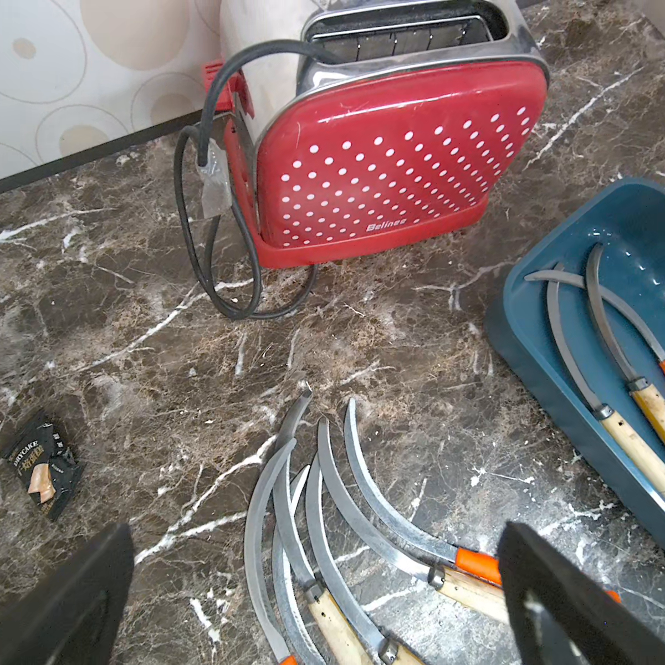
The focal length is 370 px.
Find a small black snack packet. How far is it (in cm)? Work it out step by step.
Pixel: (39, 455)
Endpoints: (20, 430), (70, 498)
Span in the image = √((70 − 20)² + (498 − 430)²) = 84 px
True span ≈ 7.5 cm
Depth = focal length × true span / span in the image = 370 × 7.5 / 84 = 33.0 cm
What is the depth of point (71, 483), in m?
0.325
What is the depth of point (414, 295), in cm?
42.0
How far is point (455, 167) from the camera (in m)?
0.324
